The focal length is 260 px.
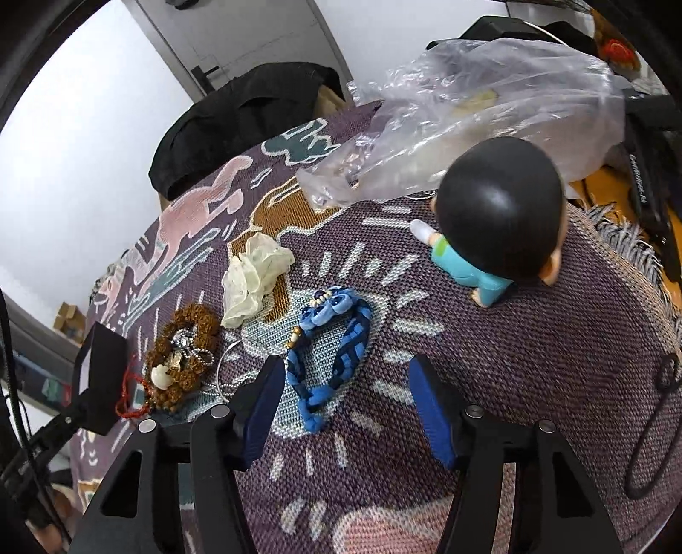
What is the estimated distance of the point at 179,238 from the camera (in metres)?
0.358

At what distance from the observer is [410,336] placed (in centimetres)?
14.7

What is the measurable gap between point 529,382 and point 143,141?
186.1 centimetres

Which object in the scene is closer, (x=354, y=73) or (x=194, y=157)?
(x=194, y=157)

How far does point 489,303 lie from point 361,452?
4.19 inches

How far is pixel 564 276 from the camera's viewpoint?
120 millimetres

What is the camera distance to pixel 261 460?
136 millimetres

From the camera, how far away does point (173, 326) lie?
216mm

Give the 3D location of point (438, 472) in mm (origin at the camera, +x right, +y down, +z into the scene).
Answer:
(45, 86, 99)

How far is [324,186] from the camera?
199 millimetres

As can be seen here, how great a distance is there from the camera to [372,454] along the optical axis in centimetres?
11.6

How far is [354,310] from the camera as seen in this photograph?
0.526ft

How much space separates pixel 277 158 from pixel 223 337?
0.271 meters

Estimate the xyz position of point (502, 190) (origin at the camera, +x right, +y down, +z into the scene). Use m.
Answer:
(0.058, -0.038, 0.079)

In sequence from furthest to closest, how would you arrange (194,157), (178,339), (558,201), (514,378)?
1. (194,157)
2. (178,339)
3. (514,378)
4. (558,201)

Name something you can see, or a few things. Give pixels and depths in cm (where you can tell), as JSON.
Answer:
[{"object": "black-haired figurine", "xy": [490, 239], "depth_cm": 8.9}, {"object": "blue braided bracelet", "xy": [341, 341]}]

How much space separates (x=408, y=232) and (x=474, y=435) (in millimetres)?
153

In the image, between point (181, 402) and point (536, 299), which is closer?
point (536, 299)
